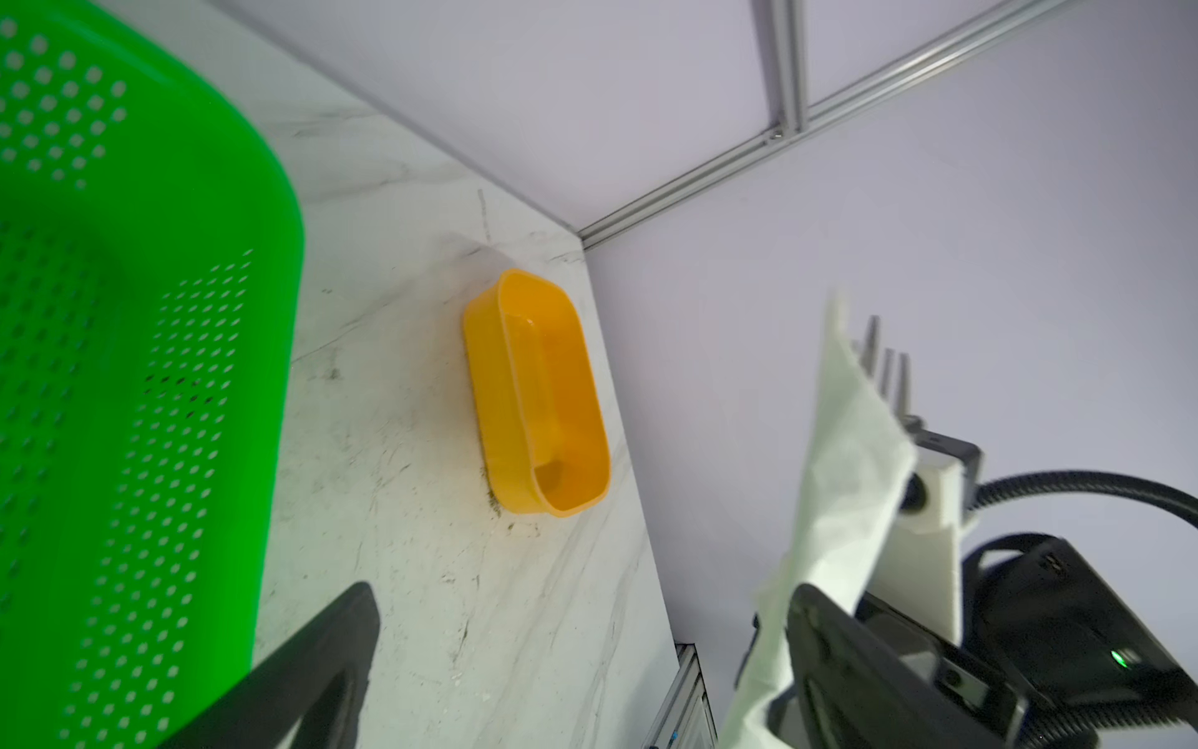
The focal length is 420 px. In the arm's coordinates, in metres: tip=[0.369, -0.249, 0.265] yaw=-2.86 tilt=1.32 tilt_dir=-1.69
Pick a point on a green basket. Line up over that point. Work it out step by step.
Green basket: at (151, 232)
Going straight down, the gripper lands at: (256, 651)
Offset right in the picture ≈ -0.095 m
Offset up in the picture ≈ 0.171 m
Picture right, in the arm's axes = (cos(yaw), sin(yaw)) = (cos(-2.86), sin(-2.86)) = (-0.961, -0.278)
Picture up, in the arm's axes = (-sin(yaw), cos(yaw)) = (0.278, -0.961)
Move = offset right * picture right + offset up * picture up = -0.095 * (-0.961, -0.278) + 0.171 * (0.278, -0.961) = (0.139, -0.138) m
Target = tip + move = (0.369, -0.249) + (0.139, -0.138) = (0.508, -0.387) m
Distance to move = sqrt(0.139^2 + (-0.138)^2) = 0.196 m
Lined up to begin with (within 0.02 m)? 0.196 >= 0.02, so no
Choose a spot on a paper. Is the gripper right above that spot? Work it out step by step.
Paper: at (858, 466)
Going straight down, the gripper lands at: (256, 651)
Offset right in the picture ≈ 0.055 m
Offset up in the picture ≈ 0.037 m
Picture right, in the arm's axes = (cos(yaw), sin(yaw)) = (cos(-2.86), sin(-2.86)) = (-0.961, -0.278)
Picture up, in the arm's axes = (-sin(yaw), cos(yaw)) = (0.278, -0.961)
Move = offset right * picture right + offset up * picture up = 0.055 * (-0.961, -0.278) + 0.037 * (0.278, -0.961) = (-0.043, -0.051) m
Target = tip + move = (0.369, -0.249) + (-0.043, -0.051) = (0.326, -0.300) m
Distance to move = sqrt((-0.043)^2 + (-0.051)^2) = 0.067 m
Lined up (within 0.02 m)? 0.067 >= 0.02, so no
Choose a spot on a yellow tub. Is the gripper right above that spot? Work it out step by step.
Yellow tub: at (546, 456)
Going straight down, the gripper lands at: (256, 651)
Offset right in the picture ≈ 0.285 m
Offset up in the picture ≈ 0.210 m
Picture right, in the arm's axes = (cos(yaw), sin(yaw)) = (cos(-2.86), sin(-2.86)) = (-0.961, -0.278)
Picture up, in the arm's axes = (-sin(yaw), cos(yaw)) = (0.278, -0.961)
Move = offset right * picture right + offset up * picture up = 0.285 * (-0.961, -0.278) + 0.210 * (0.278, -0.961) = (-0.216, -0.281) m
Target = tip + move = (0.369, -0.249) + (-0.216, -0.281) = (0.153, -0.530) m
Distance to move = sqrt((-0.216)^2 + (-0.281)^2) = 0.354 m
Lined up (within 0.02 m)? 0.354 >= 0.02, so no
